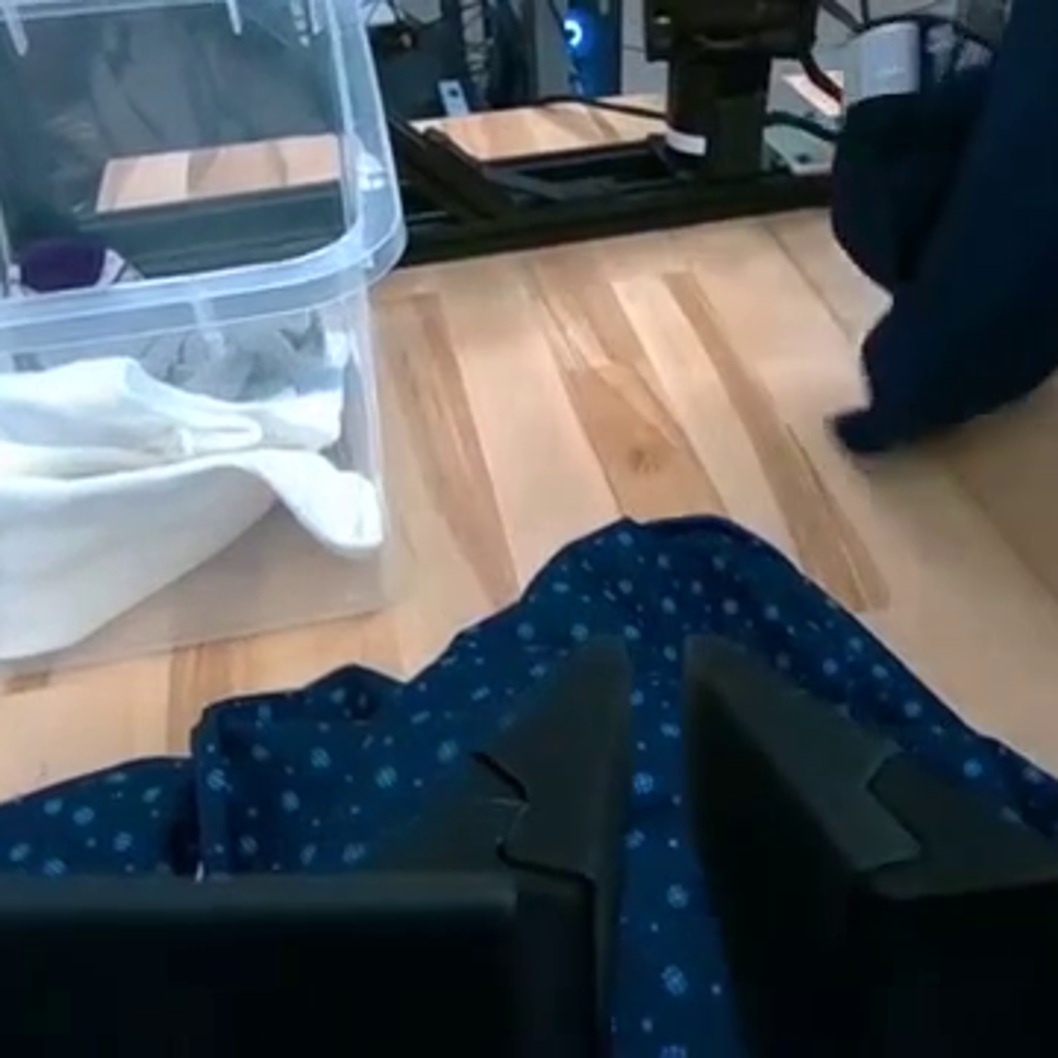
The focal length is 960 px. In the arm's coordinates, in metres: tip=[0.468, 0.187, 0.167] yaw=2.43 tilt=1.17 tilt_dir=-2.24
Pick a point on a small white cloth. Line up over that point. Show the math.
Small white cloth: at (36, 533)
Where the gripper would land: (685, 977)
Offset right in the picture: about -0.179 m
Offset up in the picture: about 0.133 m
Picture right, in the arm's axes = (cos(yaw), sin(yaw)) = (cos(2.43), sin(2.43)) = (-0.757, 0.653)
Picture up, in the arm's axes = (-sin(yaw), cos(yaw)) = (-0.653, -0.757)
Move = offset right * picture right + offset up * picture up = -0.179 * (-0.757, 0.653) + 0.133 * (-0.653, -0.757) = (0.049, -0.218) m
New position = tip + move = (0.468, 0.187) + (0.049, -0.218) = (0.517, -0.031) m
Length of the move = sqrt(0.049^2 + (-0.218)^2) = 0.223 m
Lined up before moving (within 0.02 m)? 0.223 >= 0.02, so no
